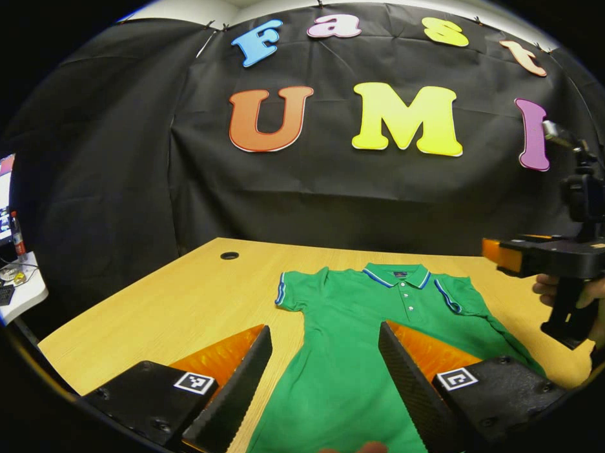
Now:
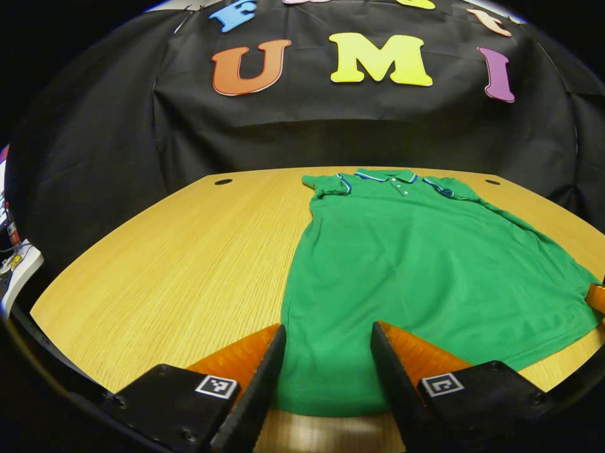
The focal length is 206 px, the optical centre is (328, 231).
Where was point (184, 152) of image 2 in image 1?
[198, 206]
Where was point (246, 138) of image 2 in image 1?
[260, 204]
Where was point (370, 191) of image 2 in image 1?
[372, 304]
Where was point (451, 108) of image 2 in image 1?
[479, 182]
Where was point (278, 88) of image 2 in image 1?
[296, 150]
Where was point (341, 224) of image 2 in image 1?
[329, 357]
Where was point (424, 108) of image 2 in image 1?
[450, 185]
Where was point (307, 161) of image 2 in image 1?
[320, 239]
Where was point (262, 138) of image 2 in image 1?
[275, 207]
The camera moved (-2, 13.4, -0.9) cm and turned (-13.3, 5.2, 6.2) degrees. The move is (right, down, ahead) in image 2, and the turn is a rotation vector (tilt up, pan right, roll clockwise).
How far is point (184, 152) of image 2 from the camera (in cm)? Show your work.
Same point in image 1: (198, 206)
Lens distortion: too large to triangulate
Estimated depth ~ 55.7 cm
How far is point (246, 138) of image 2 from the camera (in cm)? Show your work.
Same point in image 1: (260, 204)
Lens distortion: too large to triangulate
Estimated depth ~ 55.5 cm
